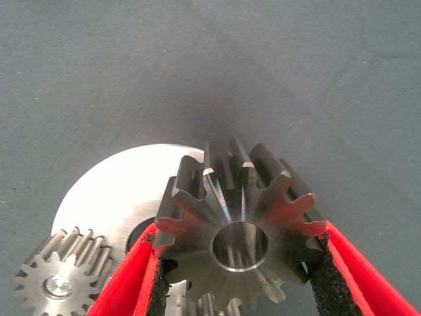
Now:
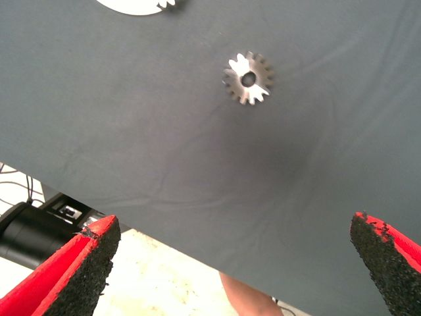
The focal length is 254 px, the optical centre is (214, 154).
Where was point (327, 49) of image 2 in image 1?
out of view
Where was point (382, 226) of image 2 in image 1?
on the gripper
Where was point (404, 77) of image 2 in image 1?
out of view
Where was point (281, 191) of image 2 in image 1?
out of view
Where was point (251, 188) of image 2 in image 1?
out of view
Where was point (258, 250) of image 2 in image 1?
out of view
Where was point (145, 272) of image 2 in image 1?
out of view
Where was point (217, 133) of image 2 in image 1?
out of view
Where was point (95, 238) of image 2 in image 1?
on the gripper
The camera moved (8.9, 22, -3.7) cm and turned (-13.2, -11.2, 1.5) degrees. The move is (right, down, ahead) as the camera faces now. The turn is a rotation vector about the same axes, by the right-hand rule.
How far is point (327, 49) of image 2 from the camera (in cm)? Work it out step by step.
Match in image 1: out of view, so can't triangulate
Estimated depth ≈ 25.8 cm
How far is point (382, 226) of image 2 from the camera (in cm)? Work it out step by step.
Match in image 1: it moves with the camera, so can't triangulate
Estimated depth ≈ 8.2 cm
